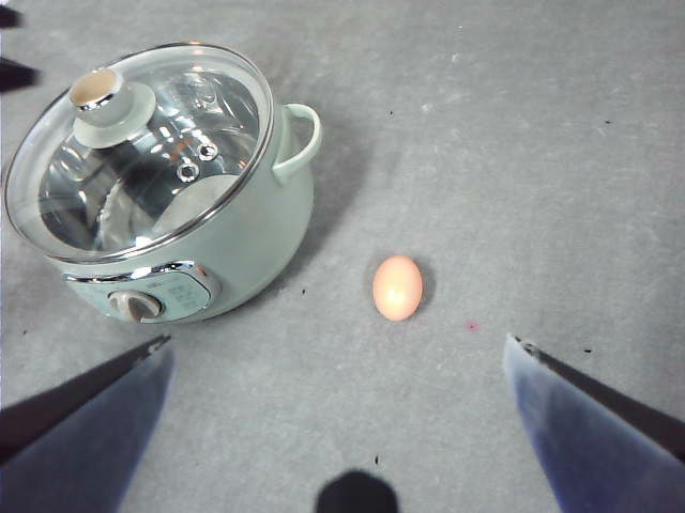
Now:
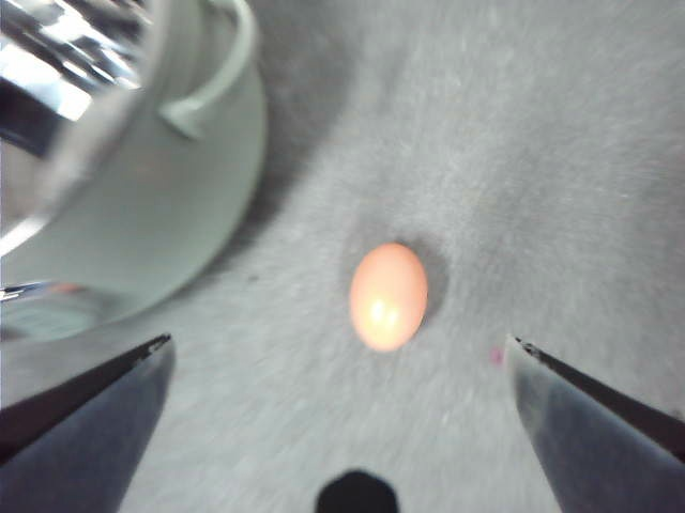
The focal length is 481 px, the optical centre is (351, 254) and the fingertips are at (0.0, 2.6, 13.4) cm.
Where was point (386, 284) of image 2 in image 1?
[395, 277]
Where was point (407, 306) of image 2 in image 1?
[410, 290]
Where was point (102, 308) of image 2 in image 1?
[218, 291]
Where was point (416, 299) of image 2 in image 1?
[416, 288]
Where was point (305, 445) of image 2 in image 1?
[345, 391]
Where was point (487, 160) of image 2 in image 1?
[455, 212]
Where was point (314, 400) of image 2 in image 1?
[349, 363]
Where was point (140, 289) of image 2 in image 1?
[240, 283]
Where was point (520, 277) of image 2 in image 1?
[482, 278]
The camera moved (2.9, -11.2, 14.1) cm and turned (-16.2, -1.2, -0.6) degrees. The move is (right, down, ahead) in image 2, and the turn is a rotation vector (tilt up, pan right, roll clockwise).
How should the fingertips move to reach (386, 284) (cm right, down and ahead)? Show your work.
Same point in image 1: (395, 277)
Lens distortion: small
With the camera's turn undone = (395, 277) rotated by (16.2, 1.2, 0.6) degrees = (407, 139)
Parallax in y = 139 - 284 = -145 px
Pixels from centre = 139 - 254 = -115 px
Depth = (focal length * move down - pixels from centre * move ahead) / parallax = (481 * (-11.2) - (-115) * 14.1) / (-145) = (-5387.2 - (-1621.5)) / (-145) = -3765.7 / (-145) = 26.0 cm
Right of the camera = (x - centre x) * depth / focal length = (386 - 351) * 26.0 / 481 = 1.9 cm
Down from the camera = (y - centre y) * depth / focal length = (284 - 254) * 26.0 / 481 = 1.6 cm
Offset = (right, down, depth) - fingertips = (1.9, 1.6, 26.0) - (0.0, 2.6, 13.4) = (1.9, -1.0, 12.6) cm
Between the fingers? no
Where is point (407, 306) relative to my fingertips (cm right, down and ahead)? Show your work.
Same point in image 1: (410, 290)
Lens distortion: small
With the camera's turn undone = (410, 290) rotated by (16.2, 1.2, 0.6) degrees = (422, 153)
Parallax in y = 153 - 306 = -153 px
Pixels from centre = 153 - 254 = -101 px
Depth = (focal length * move down - pixels from centre * move ahead) / parallax = (481 * (-11.2) - (-101) * 14.1) / (-153) = (-5387.2 - (-1424.1)) / (-153) = -3963.1 / (-153) = 25.9 cm
Right of the camera = (x - centre x) * depth / focal length = (407 - 351) * 25.9 / 481 = 3.0 cm
Down from the camera = (y - centre y) * depth / focal length = (306 - 254) * 25.9 / 481 = 2.8 cm
Offset = (right, down, depth) - fingertips = (3.0, 2.8, 25.9) - (0.0, 2.6, 13.4) = (3.0, 0.2, 12.5) cm
Between the fingers? no
